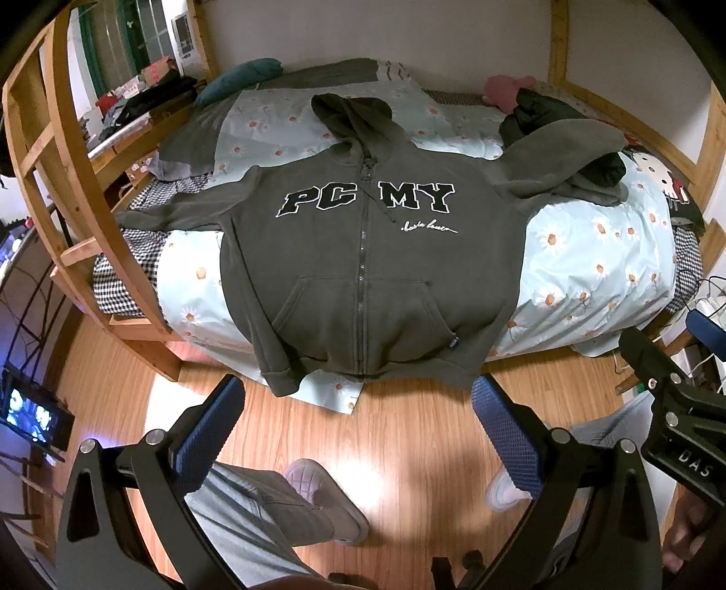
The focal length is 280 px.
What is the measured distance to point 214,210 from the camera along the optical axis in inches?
21.65

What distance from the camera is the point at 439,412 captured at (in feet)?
2.501

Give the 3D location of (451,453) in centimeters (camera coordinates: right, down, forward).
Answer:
(27.0, 44.4, 68.1)

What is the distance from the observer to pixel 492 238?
0.471m

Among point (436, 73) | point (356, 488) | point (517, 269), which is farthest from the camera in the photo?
point (436, 73)

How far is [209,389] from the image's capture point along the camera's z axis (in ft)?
2.856

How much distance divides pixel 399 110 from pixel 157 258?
2.732 ft

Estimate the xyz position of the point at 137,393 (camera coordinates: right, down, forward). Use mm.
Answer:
(-958, 401, 855)

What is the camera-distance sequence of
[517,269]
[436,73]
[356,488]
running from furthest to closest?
[436,73], [356,488], [517,269]

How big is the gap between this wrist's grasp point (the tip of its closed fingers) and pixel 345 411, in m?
0.730

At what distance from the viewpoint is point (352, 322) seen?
48.9 centimetres

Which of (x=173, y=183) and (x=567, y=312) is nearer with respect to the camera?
(x=567, y=312)

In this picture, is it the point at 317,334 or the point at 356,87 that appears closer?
the point at 317,334

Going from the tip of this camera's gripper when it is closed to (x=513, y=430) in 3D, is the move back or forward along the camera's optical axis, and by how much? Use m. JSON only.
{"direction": "back", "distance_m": 0.054}

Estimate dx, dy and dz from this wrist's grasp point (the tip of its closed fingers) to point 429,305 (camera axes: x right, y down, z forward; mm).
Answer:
(123, -27, 340)

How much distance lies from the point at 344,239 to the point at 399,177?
21.9 cm

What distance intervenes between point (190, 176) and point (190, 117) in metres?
0.400

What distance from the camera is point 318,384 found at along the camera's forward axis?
83.5 centimetres

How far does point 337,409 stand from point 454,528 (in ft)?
1.710

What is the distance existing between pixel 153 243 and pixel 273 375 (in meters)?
0.453

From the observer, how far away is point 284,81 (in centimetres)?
90.4

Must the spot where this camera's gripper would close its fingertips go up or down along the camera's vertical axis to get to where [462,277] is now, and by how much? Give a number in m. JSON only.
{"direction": "up", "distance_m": 0.076}

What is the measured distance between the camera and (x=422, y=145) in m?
0.700

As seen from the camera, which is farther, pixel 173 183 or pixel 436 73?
pixel 436 73

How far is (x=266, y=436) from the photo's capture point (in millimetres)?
759

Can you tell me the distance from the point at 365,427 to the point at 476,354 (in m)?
0.418

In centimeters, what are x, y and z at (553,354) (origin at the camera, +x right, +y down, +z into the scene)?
(71.5, 19.7, 81.1)
